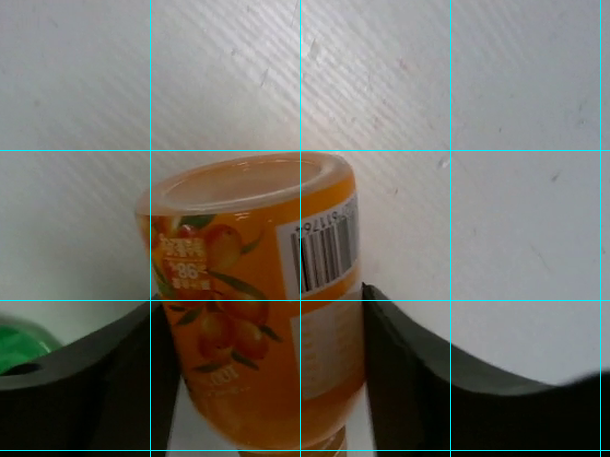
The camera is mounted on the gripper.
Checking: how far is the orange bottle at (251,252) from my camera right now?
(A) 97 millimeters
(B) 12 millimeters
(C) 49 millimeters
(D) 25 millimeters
(A)
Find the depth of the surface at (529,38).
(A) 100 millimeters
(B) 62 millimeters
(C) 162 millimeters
(C)
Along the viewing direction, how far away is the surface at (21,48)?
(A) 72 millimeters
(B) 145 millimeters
(B)
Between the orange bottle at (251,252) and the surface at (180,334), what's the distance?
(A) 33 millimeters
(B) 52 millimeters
(A)
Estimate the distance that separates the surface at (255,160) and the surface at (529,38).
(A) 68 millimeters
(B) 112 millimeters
(B)
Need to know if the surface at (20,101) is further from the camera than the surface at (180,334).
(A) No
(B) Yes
(B)
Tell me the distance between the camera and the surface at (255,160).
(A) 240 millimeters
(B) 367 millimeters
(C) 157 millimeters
(C)
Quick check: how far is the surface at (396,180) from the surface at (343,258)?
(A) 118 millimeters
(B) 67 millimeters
(B)
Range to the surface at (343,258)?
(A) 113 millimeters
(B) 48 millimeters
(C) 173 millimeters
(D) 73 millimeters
(A)
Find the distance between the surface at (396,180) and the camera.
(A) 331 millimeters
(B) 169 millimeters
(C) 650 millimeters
(B)
